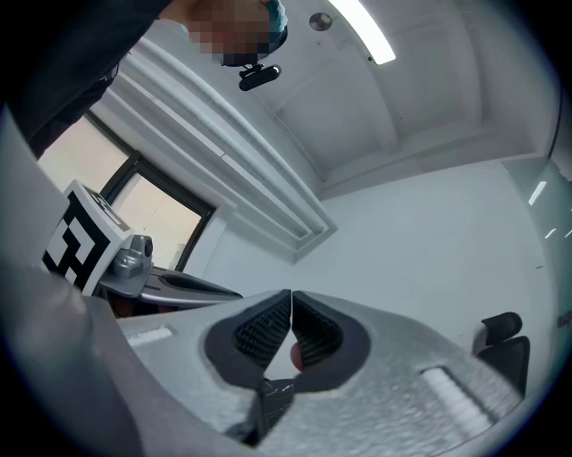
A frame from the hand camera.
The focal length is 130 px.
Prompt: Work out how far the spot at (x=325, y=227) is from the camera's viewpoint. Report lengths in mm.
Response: roughly 1682 millimetres

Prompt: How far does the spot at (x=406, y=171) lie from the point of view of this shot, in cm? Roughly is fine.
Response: roughly 138 centimetres

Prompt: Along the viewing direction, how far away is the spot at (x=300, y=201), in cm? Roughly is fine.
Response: roughly 137 centimetres

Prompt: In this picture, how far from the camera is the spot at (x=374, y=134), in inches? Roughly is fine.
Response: roughly 66 inches

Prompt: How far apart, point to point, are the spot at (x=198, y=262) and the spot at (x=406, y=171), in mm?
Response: roughly 2514 millimetres

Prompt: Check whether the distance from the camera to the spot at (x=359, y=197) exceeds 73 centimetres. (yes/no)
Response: yes

